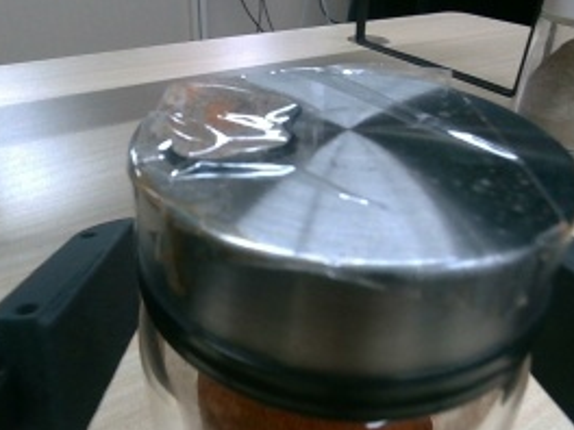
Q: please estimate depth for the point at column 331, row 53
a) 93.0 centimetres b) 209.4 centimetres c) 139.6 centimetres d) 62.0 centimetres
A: d
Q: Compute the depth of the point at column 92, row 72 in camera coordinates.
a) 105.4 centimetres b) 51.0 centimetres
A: b
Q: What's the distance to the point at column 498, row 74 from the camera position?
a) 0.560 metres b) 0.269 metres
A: a
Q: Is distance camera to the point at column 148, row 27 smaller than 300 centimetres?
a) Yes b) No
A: a
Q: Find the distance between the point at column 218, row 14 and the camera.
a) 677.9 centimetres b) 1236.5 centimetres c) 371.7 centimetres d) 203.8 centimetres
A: d
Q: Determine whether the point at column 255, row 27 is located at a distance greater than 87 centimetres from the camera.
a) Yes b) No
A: a
